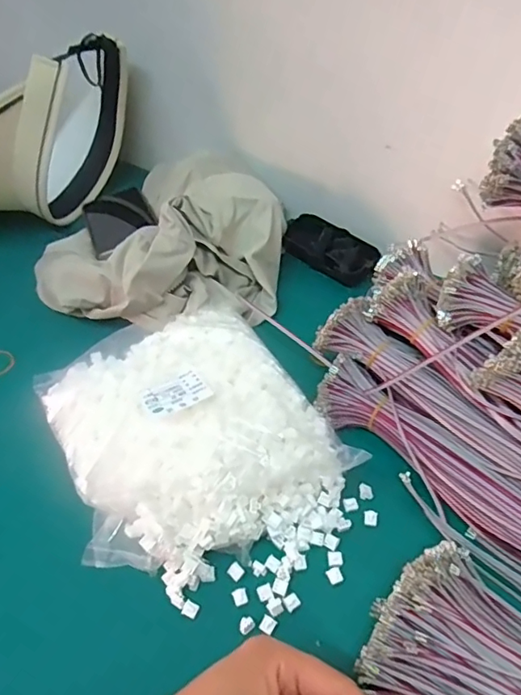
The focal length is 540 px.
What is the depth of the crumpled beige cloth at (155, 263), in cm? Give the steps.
Edge pixels: (37, 260), (281, 260)
Physical size ≈ 25.0 cm
Size in pixels = 281 - 37 = 244 px
Distance = focal length · physical size / size in pixels = 540 · 25.0 / 244 = 55.3 cm
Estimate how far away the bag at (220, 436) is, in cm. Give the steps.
Edge pixels: (93, 534), (367, 457)
Physical size ≈ 22.5 cm
Size in pixels = √((367 - 93)² + (534 - 457)²) = 285 px
Distance = focal length · physical size / size in pixels = 540 · 22.5 / 285 = 42.6 cm
